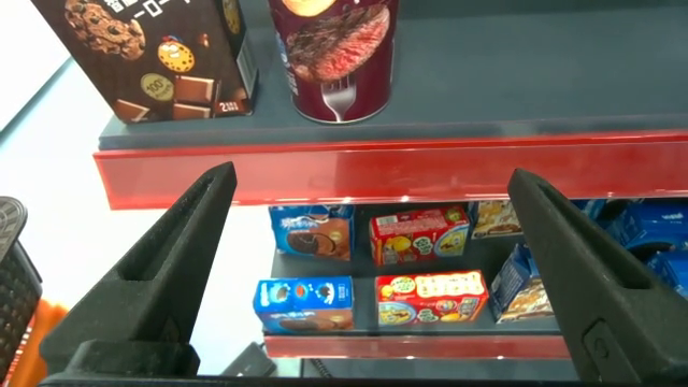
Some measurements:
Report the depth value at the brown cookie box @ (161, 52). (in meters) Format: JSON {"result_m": 0.188}
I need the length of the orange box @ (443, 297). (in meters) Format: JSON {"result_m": 0.148}
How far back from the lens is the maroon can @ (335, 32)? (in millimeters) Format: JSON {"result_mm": 171}
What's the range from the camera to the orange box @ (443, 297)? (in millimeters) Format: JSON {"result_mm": 477}
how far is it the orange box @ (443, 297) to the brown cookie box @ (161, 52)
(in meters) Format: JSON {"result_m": 0.431}
